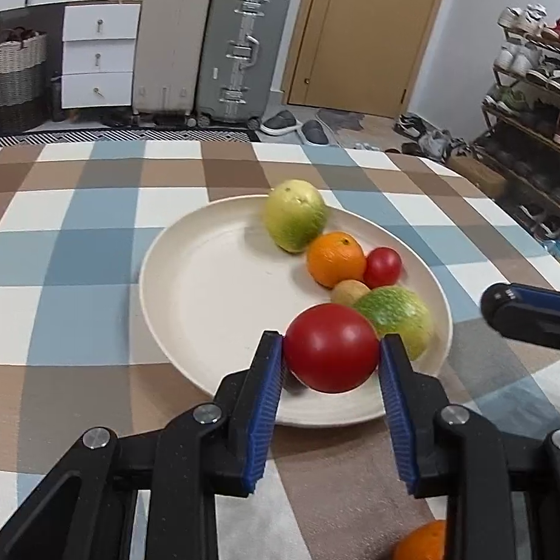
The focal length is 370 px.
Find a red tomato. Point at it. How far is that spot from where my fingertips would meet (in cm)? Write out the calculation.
Where the fingertips would meet: at (330, 342), depth ≈ 13.1 cm
Red tomato: at (329, 343), depth ≈ 11.0 cm
Forward = object depth − fingertip depth = 11.0 − 13.1 = -2.1 cm
Right of the fingertips ≈ 0.0 cm
Down from the fingertips ≈ -0.5 cm
Straight-line distance = √(forward² + right² + down²) = √((-2.1)² + 0.0² + (-0.5)²) = 2.2 cm
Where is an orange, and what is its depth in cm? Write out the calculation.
Position in the image: (336, 258)
Opposite edges: (307, 266), (363, 251)
Size in pixels = √((363 − 307)² + (266 − 251)²) = 58 px
Physical size ≈ 4.0 cm
Depth = focal length × physical size ÷ size in pixels = 370 × 4.0 ÷ 58 = 25.5 cm
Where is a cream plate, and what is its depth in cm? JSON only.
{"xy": [215, 280], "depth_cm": 24.1}
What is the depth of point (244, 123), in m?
1.689
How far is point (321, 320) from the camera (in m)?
0.115
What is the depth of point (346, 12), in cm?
195.9
